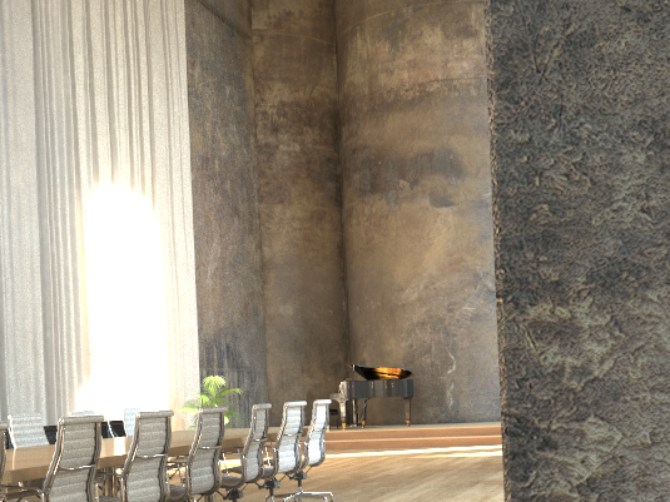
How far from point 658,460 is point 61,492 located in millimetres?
5056

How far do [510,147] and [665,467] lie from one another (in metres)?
0.41

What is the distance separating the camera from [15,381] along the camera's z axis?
1442 cm

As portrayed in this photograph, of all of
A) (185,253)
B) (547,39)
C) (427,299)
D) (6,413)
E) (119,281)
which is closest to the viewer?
(547,39)

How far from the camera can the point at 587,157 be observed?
1.26m

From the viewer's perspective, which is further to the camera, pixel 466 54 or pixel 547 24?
pixel 466 54

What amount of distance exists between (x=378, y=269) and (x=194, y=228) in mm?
4537

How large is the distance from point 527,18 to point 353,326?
2320cm

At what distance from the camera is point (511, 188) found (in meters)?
1.29

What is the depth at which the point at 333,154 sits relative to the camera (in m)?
25.5

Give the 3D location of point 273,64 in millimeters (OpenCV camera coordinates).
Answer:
(-1329, -4014, 24877)

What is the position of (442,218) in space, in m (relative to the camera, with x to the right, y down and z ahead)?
(2.22, -0.65, 22.93)

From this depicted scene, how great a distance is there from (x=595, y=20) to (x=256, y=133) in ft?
77.0

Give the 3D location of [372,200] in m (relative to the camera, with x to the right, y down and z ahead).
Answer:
(0.81, -1.04, 23.85)

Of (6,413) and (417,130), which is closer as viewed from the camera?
(6,413)

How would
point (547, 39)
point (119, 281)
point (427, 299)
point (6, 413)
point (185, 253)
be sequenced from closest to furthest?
point (547, 39) < point (6, 413) < point (119, 281) < point (185, 253) < point (427, 299)

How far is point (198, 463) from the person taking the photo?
7499 mm

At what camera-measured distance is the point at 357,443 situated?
20368mm

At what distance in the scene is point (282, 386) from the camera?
23.9 m

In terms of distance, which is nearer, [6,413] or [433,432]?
[6,413]

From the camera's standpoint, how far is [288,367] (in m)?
24.0

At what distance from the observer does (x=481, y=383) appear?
883 inches

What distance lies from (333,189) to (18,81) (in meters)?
11.0
